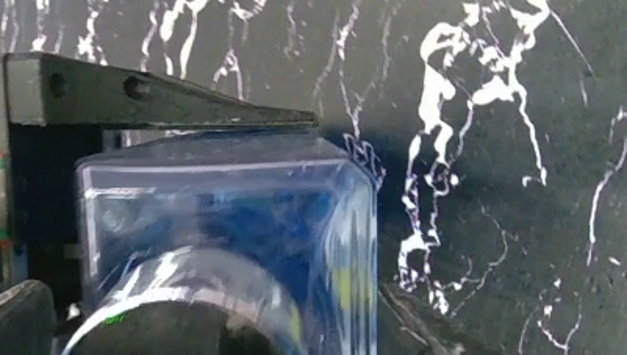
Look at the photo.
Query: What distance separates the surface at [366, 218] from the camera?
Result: The camera is 0.126 m from the surface at [366, 218].
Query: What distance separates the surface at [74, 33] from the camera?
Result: The camera is 0.561 m from the surface at [74, 33].
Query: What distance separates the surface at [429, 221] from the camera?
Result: The camera is 0.346 m from the surface at [429, 221].
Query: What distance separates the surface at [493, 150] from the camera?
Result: The camera is 0.323 m from the surface at [493, 150].
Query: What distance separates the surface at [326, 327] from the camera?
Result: The camera is 0.128 m from the surface at [326, 327].
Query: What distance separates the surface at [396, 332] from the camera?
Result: The camera is 0.122 m from the surface at [396, 332].
